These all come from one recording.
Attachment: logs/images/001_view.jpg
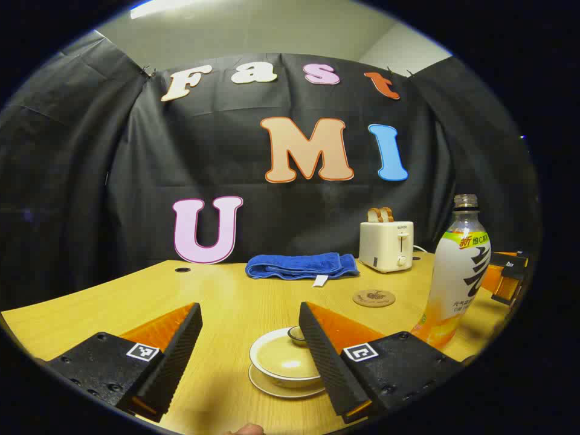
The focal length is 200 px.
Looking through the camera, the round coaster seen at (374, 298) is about 33.5 cm away.
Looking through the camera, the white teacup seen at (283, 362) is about 15.0 cm away.
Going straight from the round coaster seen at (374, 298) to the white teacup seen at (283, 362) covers 25.5 cm.
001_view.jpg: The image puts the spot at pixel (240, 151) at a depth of 71.2 cm.
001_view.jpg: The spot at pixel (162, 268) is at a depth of 51.1 cm.
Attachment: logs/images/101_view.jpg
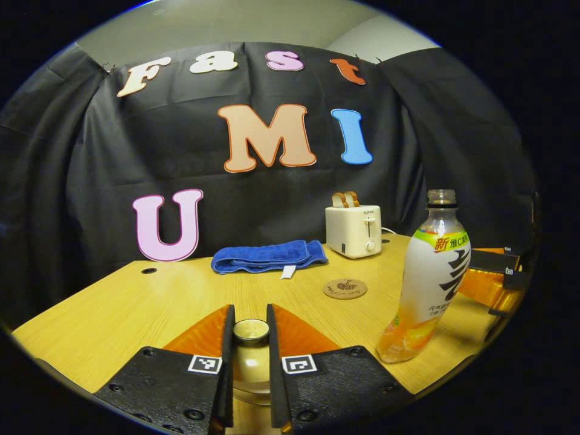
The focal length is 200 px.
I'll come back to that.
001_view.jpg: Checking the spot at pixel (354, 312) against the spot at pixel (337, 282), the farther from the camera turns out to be the spot at pixel (337, 282).
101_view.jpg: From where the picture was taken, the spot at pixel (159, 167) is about 58.5 cm away.
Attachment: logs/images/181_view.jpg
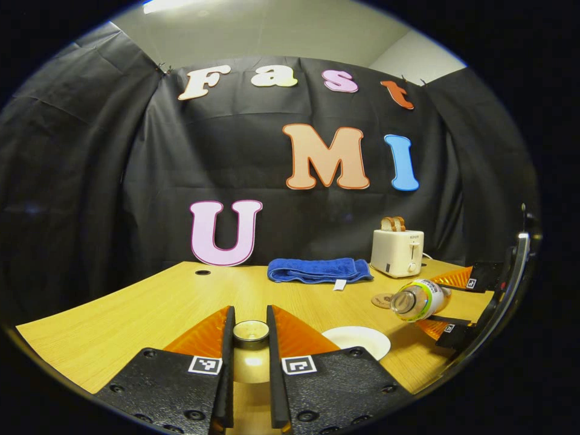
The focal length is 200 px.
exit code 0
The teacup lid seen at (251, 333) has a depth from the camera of 11.0 cm.
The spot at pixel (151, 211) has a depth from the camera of 60.3 cm.
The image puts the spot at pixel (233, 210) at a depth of 72.3 cm.
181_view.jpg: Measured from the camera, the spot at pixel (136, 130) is 55.2 cm away.
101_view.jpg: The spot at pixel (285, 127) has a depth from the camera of 68.9 cm.
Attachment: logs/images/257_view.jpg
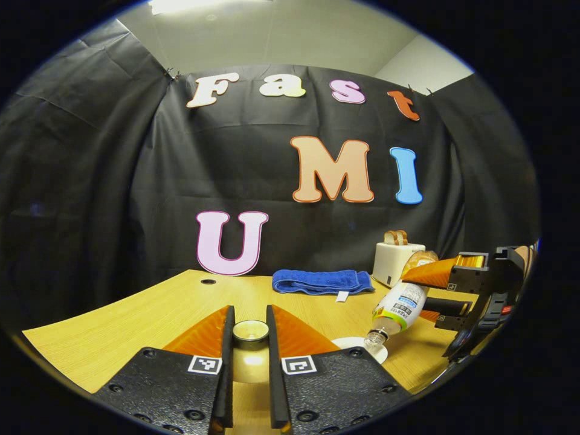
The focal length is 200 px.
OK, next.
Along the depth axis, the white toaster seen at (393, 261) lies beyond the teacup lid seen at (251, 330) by 45.6 cm.
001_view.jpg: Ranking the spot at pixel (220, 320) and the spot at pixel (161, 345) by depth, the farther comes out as the spot at pixel (220, 320).
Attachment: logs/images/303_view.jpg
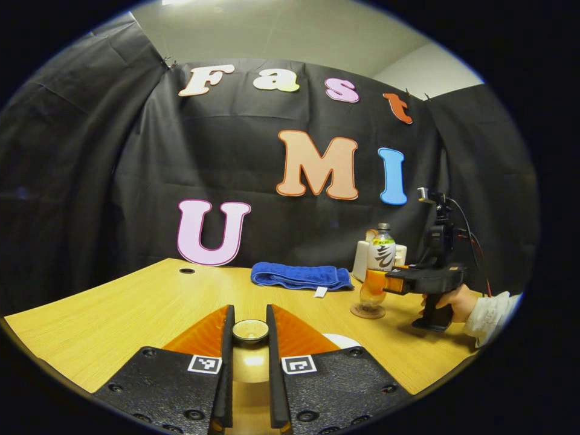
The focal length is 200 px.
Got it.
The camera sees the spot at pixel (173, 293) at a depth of 35.0 cm.
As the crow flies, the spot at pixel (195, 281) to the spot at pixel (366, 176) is 81.1 cm.
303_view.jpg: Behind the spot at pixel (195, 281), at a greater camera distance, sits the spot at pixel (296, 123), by 31.0 cm.
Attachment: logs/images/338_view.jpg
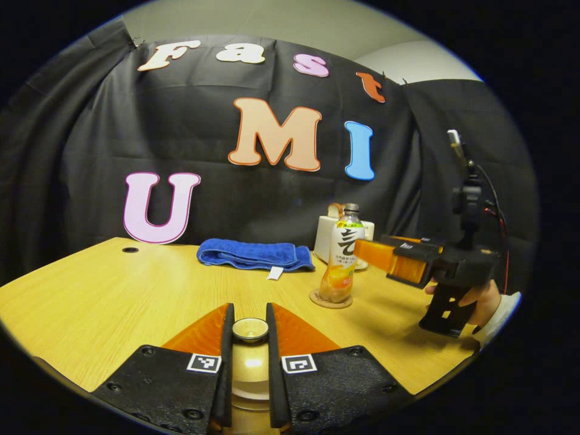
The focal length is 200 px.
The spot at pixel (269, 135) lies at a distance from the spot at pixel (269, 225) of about 37.7 cm.
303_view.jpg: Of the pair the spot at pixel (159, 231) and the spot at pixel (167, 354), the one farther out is the spot at pixel (159, 231).
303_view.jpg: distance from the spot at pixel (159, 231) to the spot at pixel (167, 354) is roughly 73.1 cm
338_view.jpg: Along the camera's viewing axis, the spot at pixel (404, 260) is 16.5 cm out.
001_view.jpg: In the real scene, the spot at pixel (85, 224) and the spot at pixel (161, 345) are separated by 66.0 cm, point to point.
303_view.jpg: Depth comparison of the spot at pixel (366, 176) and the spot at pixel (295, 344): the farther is the spot at pixel (366, 176).
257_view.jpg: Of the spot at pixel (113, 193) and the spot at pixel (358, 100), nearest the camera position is the spot at pixel (113, 193).
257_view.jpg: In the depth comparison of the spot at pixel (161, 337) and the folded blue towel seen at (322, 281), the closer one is the spot at pixel (161, 337).
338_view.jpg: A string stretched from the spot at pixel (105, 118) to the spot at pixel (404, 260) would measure 98.1 cm.
